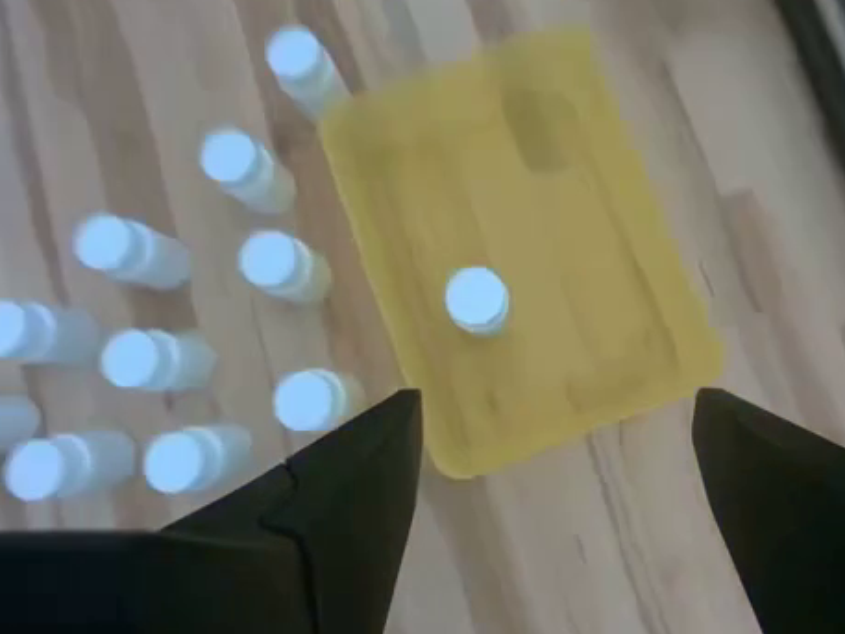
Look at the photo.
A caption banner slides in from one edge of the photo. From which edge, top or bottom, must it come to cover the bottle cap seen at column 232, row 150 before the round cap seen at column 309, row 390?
top
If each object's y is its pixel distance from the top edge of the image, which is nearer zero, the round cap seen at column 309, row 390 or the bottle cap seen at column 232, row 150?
the bottle cap
